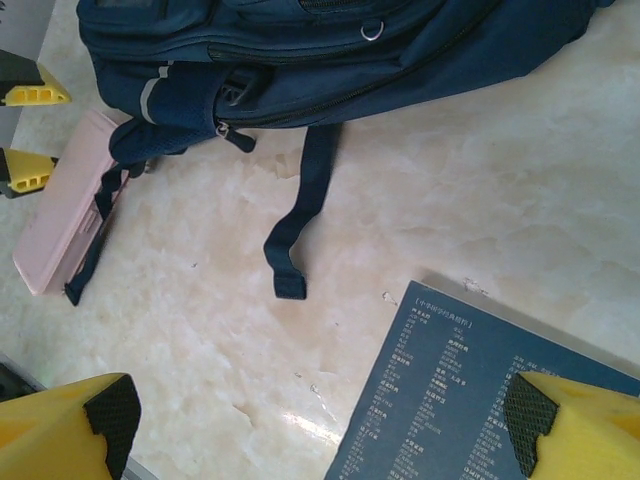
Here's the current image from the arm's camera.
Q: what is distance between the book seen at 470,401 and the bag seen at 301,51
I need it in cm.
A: 23.0 centimetres
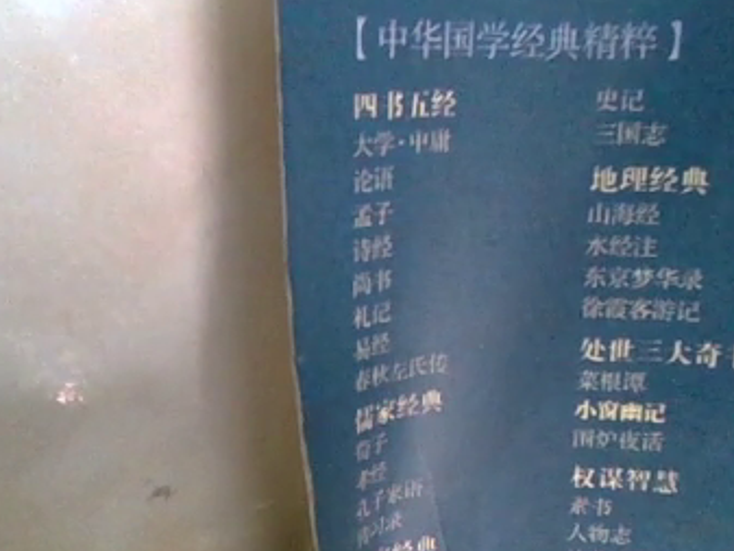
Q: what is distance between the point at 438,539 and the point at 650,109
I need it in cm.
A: 5.3 centimetres
